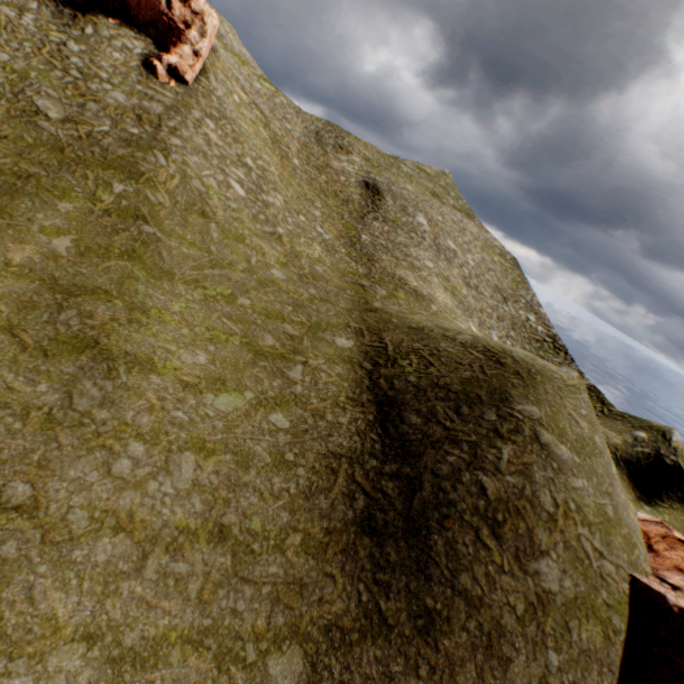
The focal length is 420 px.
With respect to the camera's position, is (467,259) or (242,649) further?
(467,259)

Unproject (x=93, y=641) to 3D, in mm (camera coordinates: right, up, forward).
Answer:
(-7153, -8593, 11733)

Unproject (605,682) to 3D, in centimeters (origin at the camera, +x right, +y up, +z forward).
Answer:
(1028, -1333, 1689)

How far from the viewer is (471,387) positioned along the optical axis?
70.7 ft

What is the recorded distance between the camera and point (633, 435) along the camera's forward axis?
120 feet

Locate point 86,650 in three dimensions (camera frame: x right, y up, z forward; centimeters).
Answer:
(-723, -872, 1155)

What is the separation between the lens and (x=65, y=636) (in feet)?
37.6

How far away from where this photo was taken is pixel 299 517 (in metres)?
16.7

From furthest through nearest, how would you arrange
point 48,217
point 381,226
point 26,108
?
point 381,226, point 26,108, point 48,217

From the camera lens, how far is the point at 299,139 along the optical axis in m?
49.5

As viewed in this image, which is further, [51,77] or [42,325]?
[51,77]

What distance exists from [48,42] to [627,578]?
1814 inches

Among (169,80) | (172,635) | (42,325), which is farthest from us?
(169,80)

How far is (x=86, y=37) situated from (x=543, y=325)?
51641mm

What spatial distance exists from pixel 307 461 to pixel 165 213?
16.4 m

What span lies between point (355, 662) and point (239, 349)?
44.7ft

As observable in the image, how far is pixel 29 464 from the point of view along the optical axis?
13312 millimetres

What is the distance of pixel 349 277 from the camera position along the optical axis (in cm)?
3303

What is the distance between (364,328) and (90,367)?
50.4ft

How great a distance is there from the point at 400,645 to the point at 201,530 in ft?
26.2

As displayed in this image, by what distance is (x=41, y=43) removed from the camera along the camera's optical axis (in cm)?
2714

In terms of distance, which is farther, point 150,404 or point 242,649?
point 150,404

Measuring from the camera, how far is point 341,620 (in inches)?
581
